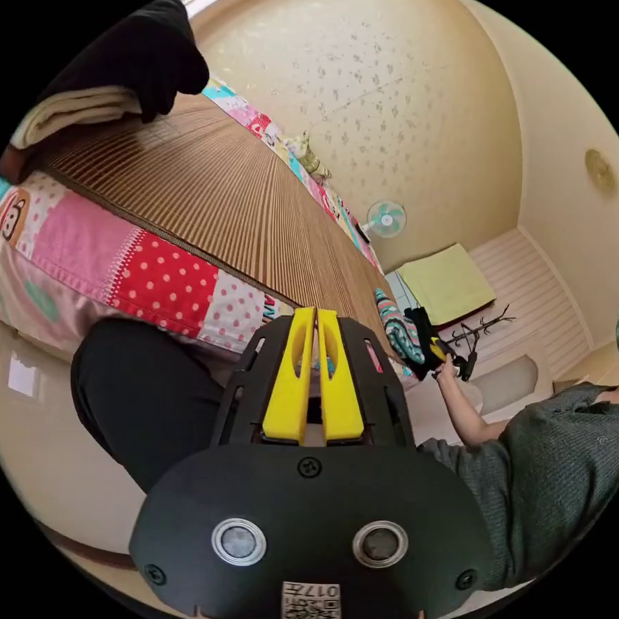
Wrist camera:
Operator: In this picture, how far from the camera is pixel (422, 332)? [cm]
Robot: 117
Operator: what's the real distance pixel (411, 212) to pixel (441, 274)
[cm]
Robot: 105
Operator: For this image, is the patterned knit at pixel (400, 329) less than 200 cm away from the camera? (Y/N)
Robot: Y.
